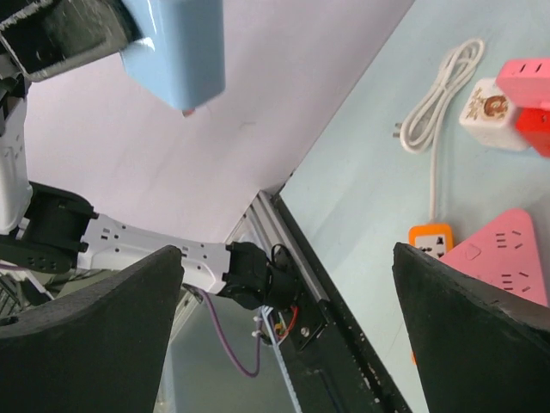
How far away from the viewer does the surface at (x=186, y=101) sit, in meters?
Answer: Around 0.138 meters.
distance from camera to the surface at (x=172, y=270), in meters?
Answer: Maybe 0.136 meters.
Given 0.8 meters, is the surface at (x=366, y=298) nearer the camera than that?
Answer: yes
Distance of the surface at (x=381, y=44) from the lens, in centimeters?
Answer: Its depth is about 72.3 centimeters.
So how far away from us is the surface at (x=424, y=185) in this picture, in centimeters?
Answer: It's roughly 50.2 centimeters from the lens.
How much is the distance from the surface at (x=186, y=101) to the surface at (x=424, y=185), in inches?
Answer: Around 17.1 inches, point to point.
